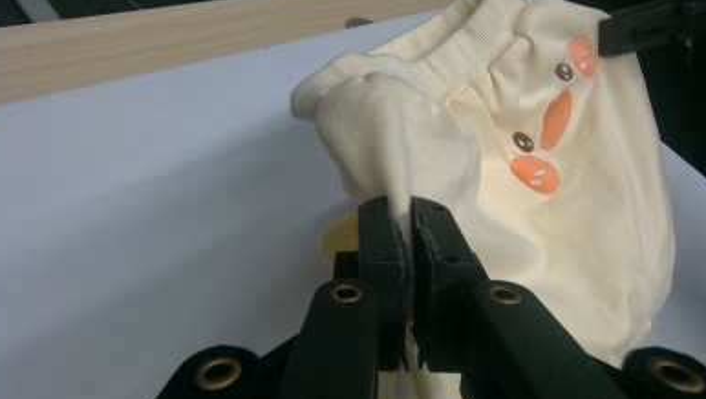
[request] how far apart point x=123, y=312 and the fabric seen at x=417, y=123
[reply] About 18 centimeters
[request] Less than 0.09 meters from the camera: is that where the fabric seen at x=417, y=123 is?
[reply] No
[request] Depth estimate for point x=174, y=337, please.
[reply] About 21 centimeters
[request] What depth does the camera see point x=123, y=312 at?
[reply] About 21 centimeters
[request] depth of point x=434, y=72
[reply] About 21 centimeters
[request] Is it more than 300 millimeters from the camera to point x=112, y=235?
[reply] No
